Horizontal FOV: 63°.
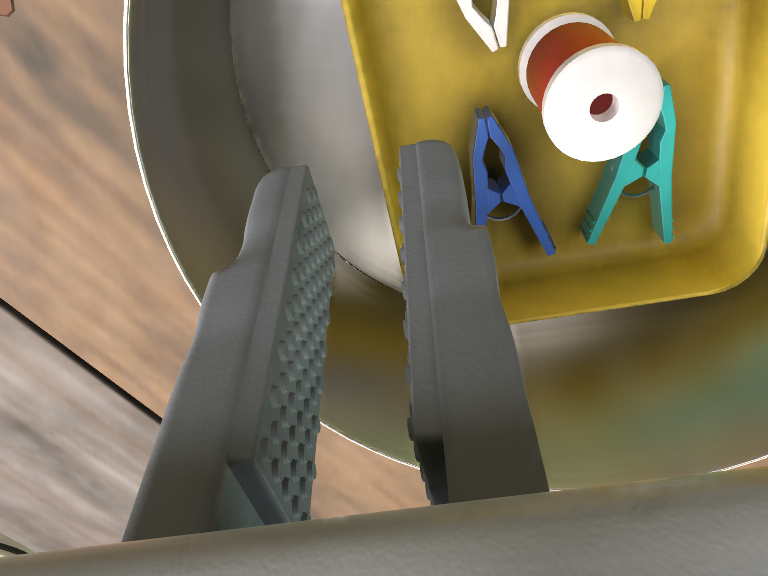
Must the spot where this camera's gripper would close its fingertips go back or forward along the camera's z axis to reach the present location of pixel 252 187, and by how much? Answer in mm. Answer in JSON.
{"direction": "forward", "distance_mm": 50}

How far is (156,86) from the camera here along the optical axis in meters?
0.130

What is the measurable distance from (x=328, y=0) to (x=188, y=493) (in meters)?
0.155

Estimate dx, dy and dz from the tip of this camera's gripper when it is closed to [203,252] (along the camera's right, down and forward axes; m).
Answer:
(-0.039, 0.020, 0.007)

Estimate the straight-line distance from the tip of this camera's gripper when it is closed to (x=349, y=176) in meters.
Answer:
0.070

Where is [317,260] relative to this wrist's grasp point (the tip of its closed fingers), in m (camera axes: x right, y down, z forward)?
(-0.009, 0.023, -0.024)

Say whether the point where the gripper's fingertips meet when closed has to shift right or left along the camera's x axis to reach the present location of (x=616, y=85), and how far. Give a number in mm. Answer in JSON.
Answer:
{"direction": "right", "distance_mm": 58}

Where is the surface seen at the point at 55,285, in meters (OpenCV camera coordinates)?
(-0.127, -0.001, 0.244)

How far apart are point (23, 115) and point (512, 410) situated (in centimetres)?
20.4

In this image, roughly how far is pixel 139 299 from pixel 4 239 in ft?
0.170

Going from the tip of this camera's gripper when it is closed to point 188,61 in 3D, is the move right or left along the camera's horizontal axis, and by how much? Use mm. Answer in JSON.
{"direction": "left", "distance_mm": 43}

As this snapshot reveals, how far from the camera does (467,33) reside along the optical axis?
18.5 centimetres

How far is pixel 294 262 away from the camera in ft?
0.340

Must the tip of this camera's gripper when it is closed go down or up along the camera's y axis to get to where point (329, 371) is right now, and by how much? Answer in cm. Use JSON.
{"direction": "down", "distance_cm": 5.2}

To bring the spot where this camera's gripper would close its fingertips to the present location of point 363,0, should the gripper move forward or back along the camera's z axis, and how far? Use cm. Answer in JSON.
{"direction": "forward", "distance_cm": 3.5}

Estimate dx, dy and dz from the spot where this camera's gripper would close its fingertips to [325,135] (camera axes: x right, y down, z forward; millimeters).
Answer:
(-15, -21, 61)

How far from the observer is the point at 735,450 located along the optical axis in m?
0.172

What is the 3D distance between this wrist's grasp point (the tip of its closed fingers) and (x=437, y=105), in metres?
0.064

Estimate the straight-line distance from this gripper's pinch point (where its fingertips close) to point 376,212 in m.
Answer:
0.076

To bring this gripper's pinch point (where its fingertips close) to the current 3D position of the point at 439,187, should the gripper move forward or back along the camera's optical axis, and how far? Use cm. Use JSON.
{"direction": "back", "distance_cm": 3.6}
